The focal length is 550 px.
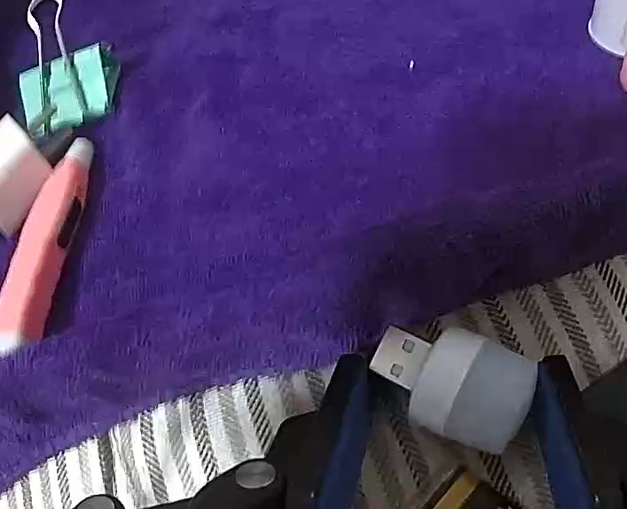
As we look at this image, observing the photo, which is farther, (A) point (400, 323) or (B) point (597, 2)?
(B) point (597, 2)

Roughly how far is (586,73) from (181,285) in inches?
5.72

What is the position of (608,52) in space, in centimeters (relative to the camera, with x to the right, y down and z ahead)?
(10.1, -7.2, 16.1)

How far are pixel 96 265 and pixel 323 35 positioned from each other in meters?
0.114

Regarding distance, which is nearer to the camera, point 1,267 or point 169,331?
point 169,331

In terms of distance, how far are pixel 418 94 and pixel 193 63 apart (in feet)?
0.299

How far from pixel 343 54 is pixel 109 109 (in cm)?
9.2

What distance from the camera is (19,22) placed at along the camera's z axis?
22.5cm

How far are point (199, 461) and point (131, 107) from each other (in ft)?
0.429

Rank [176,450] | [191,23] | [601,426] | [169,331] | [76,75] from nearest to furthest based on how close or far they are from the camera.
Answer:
[601,426], [169,331], [176,450], [76,75], [191,23]

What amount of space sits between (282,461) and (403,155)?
9.8cm

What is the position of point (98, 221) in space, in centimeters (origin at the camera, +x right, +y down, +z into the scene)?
(-7.2, -1.0, 17.0)

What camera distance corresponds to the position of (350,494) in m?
0.091

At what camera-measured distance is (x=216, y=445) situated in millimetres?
128

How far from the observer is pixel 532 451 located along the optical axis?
0.110 meters

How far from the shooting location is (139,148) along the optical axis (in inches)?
7.19

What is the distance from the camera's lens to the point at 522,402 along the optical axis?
0.101 meters

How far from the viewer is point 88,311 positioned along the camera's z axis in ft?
0.504

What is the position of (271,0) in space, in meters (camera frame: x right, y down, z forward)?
(-0.022, -0.105, 0.212)

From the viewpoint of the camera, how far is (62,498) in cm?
13.0

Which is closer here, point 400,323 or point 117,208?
point 400,323

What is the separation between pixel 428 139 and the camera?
0.515 ft

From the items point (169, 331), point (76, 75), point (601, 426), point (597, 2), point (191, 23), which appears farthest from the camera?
point (191, 23)
